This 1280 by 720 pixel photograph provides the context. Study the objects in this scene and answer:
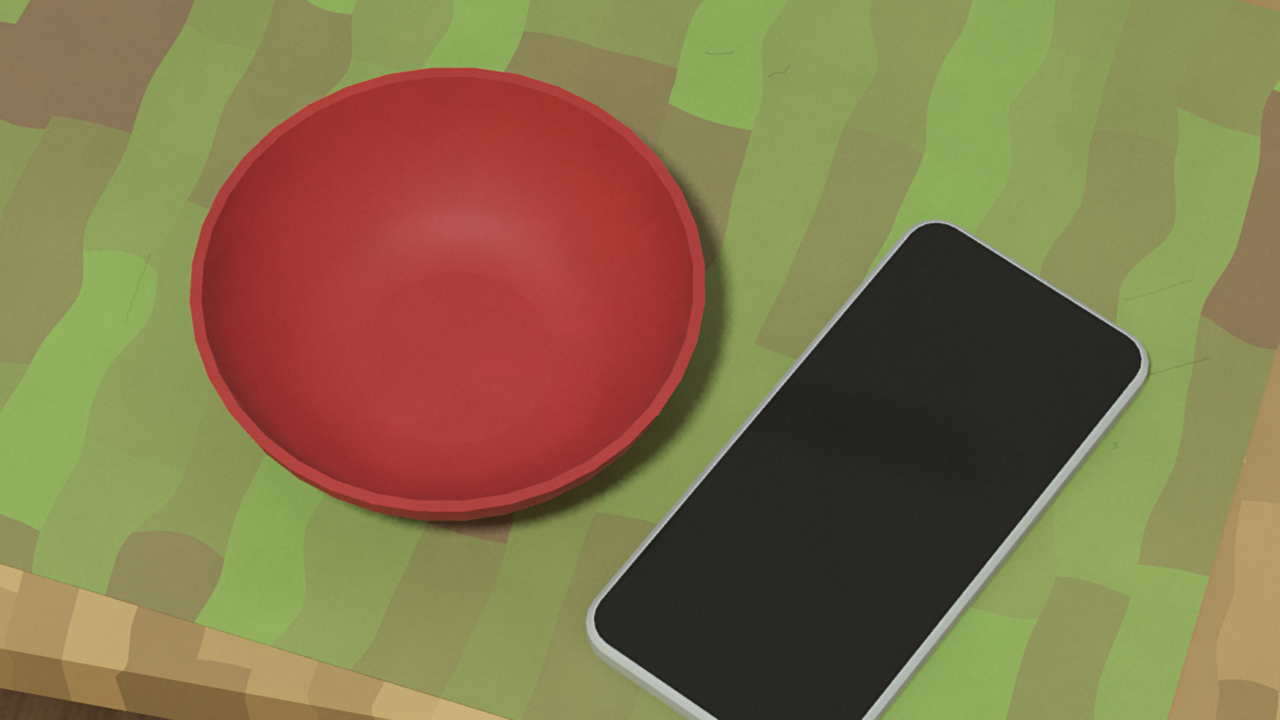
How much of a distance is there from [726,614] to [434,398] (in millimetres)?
100

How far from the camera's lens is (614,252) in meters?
1.111

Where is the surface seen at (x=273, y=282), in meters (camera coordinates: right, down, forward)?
(-0.097, -0.020, 1.106)

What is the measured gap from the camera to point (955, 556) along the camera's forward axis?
107.5 centimetres

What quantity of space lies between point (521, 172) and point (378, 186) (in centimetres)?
3.8

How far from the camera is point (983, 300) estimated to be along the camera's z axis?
43.80 inches

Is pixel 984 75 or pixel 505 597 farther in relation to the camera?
pixel 984 75

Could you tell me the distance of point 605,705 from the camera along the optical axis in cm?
106.4

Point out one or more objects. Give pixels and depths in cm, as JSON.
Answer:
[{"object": "phone", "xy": [870, 490], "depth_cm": 108.5}]

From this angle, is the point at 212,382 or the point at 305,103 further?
the point at 305,103

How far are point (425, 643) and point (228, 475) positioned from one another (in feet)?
0.235

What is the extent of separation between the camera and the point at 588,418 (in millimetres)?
1094

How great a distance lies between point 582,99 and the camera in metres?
1.103

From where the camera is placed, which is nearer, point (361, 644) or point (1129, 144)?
point (361, 644)

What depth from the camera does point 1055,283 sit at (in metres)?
1.125

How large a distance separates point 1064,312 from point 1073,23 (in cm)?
9.8

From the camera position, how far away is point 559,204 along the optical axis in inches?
44.04

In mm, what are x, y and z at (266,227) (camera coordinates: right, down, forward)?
(-98, -35, 1104)
